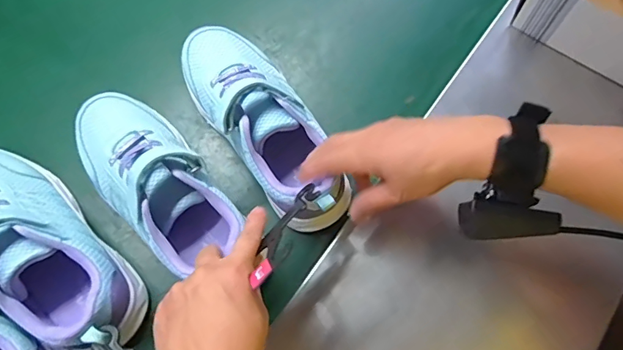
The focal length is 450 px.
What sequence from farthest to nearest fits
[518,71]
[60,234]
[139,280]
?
[518,71] → [139,280] → [60,234]

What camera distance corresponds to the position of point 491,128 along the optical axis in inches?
12.44

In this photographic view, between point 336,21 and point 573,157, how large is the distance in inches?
12.54

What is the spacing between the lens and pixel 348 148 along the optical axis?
0.359m

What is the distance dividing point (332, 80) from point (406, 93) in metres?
0.083

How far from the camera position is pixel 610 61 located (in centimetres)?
44.6

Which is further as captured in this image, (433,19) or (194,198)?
(433,19)

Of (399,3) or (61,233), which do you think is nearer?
(61,233)

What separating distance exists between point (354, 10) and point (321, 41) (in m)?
0.060

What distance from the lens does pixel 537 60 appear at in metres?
0.491

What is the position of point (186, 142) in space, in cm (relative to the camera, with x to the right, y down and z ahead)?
(-13.0, -3.5, 48.0)

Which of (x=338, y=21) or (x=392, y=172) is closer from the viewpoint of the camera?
(x=392, y=172)

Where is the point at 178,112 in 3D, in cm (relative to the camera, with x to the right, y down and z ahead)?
(-14.4, -6.9, 49.9)

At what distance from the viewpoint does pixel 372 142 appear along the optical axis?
349mm

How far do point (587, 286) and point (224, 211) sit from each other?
358mm

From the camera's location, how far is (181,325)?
0.949 ft

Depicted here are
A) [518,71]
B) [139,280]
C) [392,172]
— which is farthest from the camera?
[518,71]

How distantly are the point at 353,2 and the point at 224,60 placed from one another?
18.1 cm

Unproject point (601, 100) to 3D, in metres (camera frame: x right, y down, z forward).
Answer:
(0.325, -0.084, 0.485)

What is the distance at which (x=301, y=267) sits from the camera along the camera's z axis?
0.438m

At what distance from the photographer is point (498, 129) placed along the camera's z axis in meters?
0.313

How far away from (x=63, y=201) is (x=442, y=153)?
343 mm

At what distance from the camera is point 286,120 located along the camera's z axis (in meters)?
0.404
